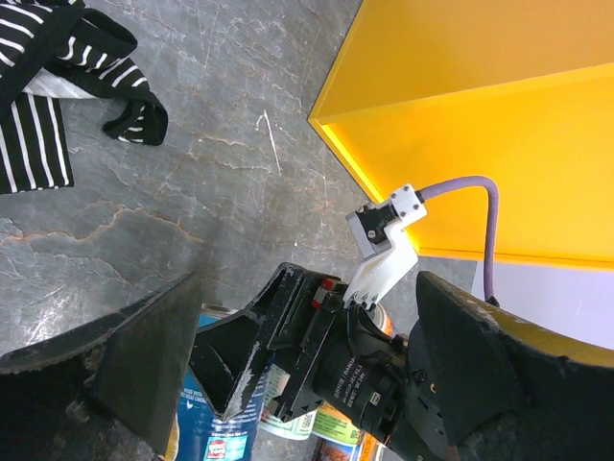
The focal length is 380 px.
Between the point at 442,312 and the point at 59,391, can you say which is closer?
the point at 59,391

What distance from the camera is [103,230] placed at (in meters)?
0.27

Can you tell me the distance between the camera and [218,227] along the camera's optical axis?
34.8 cm

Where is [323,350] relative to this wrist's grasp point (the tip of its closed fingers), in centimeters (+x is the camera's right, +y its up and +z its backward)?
(0.9, -5.5, -8.2)

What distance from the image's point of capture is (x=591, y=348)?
0.07 m

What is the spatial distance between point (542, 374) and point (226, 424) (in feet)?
0.81

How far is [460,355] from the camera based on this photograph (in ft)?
0.34

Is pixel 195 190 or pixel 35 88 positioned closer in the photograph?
pixel 35 88

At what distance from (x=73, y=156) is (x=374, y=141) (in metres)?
0.30

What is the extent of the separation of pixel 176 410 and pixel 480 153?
374mm

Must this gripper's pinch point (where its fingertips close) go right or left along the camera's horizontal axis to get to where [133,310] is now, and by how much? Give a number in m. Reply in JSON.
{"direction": "left", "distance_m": 0.047}

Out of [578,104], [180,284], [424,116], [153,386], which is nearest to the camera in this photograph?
[153,386]

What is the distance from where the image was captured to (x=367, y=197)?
0.54 meters

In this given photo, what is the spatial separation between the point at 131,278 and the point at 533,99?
0.35 m

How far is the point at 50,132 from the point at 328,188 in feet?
0.99

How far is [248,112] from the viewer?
37.0cm

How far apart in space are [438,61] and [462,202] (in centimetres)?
19.3

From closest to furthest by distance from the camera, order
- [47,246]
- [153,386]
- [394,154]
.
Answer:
[153,386] < [47,246] < [394,154]

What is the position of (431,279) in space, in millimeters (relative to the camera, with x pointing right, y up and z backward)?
(41, -17, -130)

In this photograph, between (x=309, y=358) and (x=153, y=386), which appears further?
(x=309, y=358)

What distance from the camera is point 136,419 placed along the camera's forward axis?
94 mm

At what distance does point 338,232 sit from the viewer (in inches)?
19.35

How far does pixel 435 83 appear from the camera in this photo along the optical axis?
1.132ft

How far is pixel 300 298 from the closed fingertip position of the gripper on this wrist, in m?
0.07

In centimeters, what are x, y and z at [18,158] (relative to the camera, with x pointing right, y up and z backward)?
(-17.7, 4.3, -22.3)

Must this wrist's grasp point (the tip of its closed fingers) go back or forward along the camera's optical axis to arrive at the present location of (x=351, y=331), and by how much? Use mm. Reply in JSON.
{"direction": "forward", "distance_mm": 89}

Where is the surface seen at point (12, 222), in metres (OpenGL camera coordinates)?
(-0.187, 0.005, -0.230)
